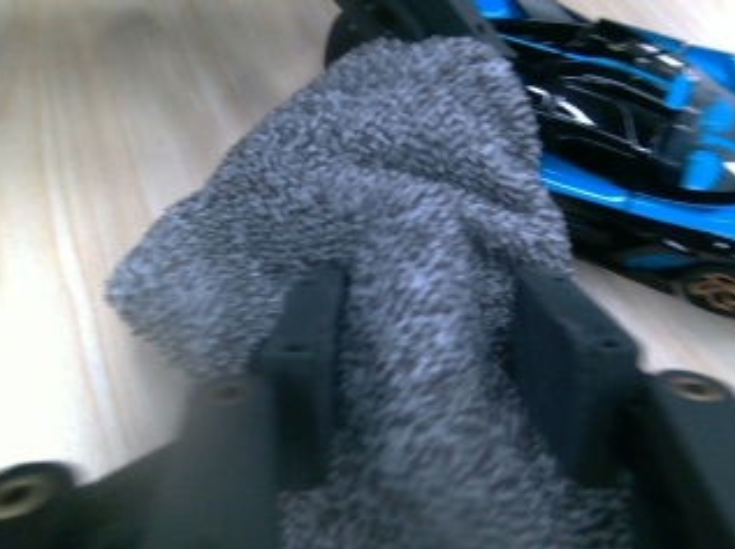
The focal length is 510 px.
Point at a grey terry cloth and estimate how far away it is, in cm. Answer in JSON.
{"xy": [376, 181], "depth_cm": 9.2}
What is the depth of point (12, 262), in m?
0.147
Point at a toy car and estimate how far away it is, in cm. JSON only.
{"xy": [710, 158], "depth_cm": 12.1}
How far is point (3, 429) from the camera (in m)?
0.125
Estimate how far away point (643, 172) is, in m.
0.121
